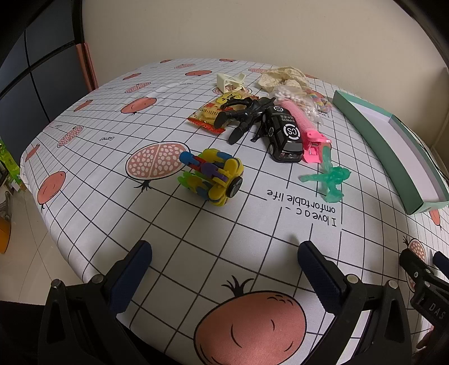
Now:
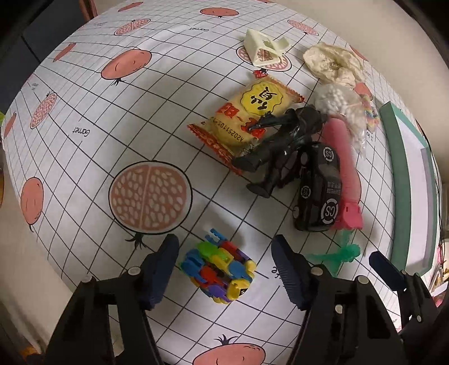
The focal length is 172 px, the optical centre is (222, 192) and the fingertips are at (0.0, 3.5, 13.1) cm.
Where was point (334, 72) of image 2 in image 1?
[282, 84]
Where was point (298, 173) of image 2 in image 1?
[265, 131]
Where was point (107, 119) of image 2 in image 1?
[128, 130]
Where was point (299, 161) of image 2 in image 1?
[262, 122]
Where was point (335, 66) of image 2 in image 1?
[282, 81]
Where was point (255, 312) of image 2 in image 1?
[266, 238]
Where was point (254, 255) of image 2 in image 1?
[246, 182]
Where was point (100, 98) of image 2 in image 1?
[122, 122]
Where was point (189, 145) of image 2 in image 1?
[187, 132]
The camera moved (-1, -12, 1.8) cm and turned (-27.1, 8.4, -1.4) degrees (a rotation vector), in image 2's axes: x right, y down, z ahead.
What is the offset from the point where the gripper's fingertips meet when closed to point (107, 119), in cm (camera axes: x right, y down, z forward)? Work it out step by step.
In image 1: (128, 130)
Lens distortion: large, but it has little effect on this depth
Corrected for the turn = (128, 130) rotated by (27.1, -8.4, 1.4) degrees = (45, -16)
Shift in y = -16 - 119 = -135 px
Pixels from centre = -16 - 192 = -208 px
Depth = (focal length · move down - pixels from centre · move ahead) / shift = (172 · (-12) - (-208) · 1.8) / (-135) = (-2064 - (-374.4)) / (-135) = -1689.6 / (-135) = 12.5 cm
Right of the camera ≈ -10.9 cm
Down from the camera ≈ -6.9 cm
Offset = (right, down, depth) - fingertips = (-10.9, -6.9, 12.5) - (0.0, 3.5, 13.1) = (-10.9, -10.4, -0.6) cm
Would the fingertips close on that exact spot? no
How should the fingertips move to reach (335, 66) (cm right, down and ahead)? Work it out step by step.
In image 1: (282, 81)
Lens distortion: too large to triangulate
Estimated depth ≈ 15.4 cm
Right of the camera ≈ 16.0 cm
Down from the camera ≈ -18.0 cm
Offset = (right, down, depth) - fingertips = (16.0, -18.0, 15.4) - (0.0, 3.5, 13.1) = (16.0, -21.5, 2.3) cm
Would the fingertips close on that exact spot? no
